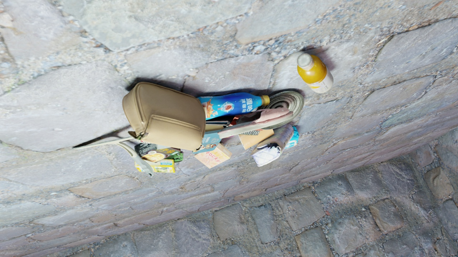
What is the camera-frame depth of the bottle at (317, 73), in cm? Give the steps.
Opposite edges: (299, 55), (329, 90)
Physical size across the view ≈ 12.1 cm
Apparent size = √((329 − 299)² + (90 − 55)²) = 46 px
Focal length ≈ 330 px
Depth = focal length × physical size / apparent size = 330 × 12.1 / 46 = 86.8 cm
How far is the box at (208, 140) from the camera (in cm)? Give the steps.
Opposite edges: (193, 153), (223, 126)
Physical size across the view ≈ 13.6 cm
Apparent size = √((223 − 193)² + (153 − 126)²) = 40 px
Depth = focal length × physical size / apparent size = 330 × 13.6 / 40 = 112.2 cm
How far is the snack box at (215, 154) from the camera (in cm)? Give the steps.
Opposite edges: (194, 156), (231, 153)
Physical size across the view ≈ 14.4 cm
Apparent size = √((231 − 194)² + (156 − 153)²) = 37 px
Depth = focal length × physical size / apparent size = 330 × 14.4 / 37 = 128.4 cm
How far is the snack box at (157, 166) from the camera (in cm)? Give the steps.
Opposite edges: (134, 166), (175, 166)
Physical size across the view ≈ 15.1 cm
Apparent size = 175 − 134 = 41 px
Depth = focal length × physical size / apparent size = 330 × 15.1 / 41 = 121.5 cm
